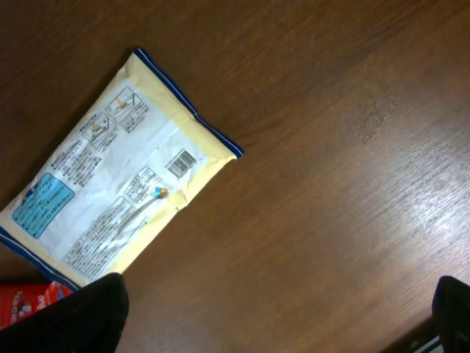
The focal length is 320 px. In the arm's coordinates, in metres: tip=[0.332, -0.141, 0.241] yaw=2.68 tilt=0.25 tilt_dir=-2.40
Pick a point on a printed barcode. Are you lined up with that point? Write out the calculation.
Printed barcode: at (182, 163)
Spot straight below the gripper: (258, 163)
Offset right in the image ≈ -0.073 m
Offset up in the image ≈ 0.005 m
Image right, in the arm's axes = (cos(yaw), sin(yaw)) = (cos(2.68), sin(2.68)) = (-0.895, 0.445)
Image up, in the arm's axes = (-sin(yaw), cos(yaw)) = (-0.445, -0.895)
Move = offset right × image right + offset up × image up = -0.073 × (-0.895, 0.445) + 0.005 × (-0.445, -0.895) = (0.063, -0.037) m
New position = tip + move = (0.332, -0.141) + (0.063, -0.037) = (0.395, -0.178) m
Distance to move = √(0.063² + (-0.037)²) = 0.073 m
Lined up (within 0.02 m)? 0.073 ≥ 0.02, so no
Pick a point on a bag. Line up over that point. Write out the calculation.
Bag: at (141, 153)
Spot straight below the gripper: (258, 163)
Offset right in the image ≈ -0.111 m
Offset up in the image ≈ 0.015 m
Image right, in the arm's axes = (cos(yaw), sin(yaw)) = (cos(2.68), sin(2.68)) = (-0.895, 0.445)
Image up, in the arm's axes = (-sin(yaw), cos(yaw)) = (-0.445, -0.895)
Move = offset right × image right + offset up × image up = -0.111 × (-0.895, 0.445) + 0.015 × (-0.445, -0.895) = (0.093, -0.063) m
New position = tip + move = (0.332, -0.141) + (0.093, -0.063) = (0.425, -0.204) m
Distance to move = √(0.093² + (-0.063)²) = 0.112 m
Lined up to begin with (within 0.02 m)? 0.112 ≥ 0.02, so no
